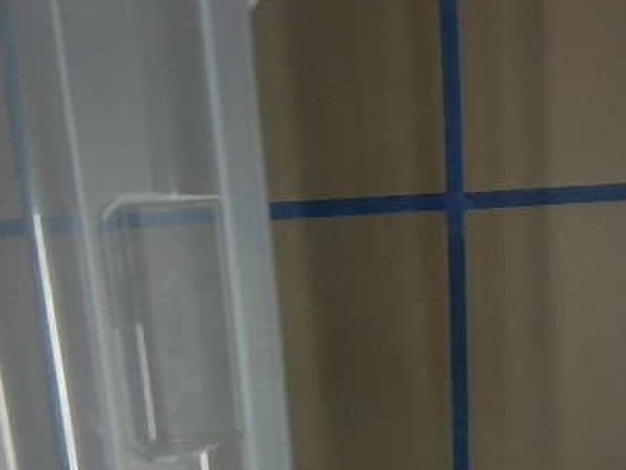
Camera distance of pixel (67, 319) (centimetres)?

approximately 43.3 centimetres

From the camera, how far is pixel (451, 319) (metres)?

approximately 0.420 metres

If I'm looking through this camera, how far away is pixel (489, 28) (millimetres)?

approximately 397 millimetres

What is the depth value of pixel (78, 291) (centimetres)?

approximately 43.0 centimetres

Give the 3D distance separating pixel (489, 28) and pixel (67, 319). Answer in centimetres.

approximately 28.9 centimetres

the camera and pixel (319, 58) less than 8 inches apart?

no

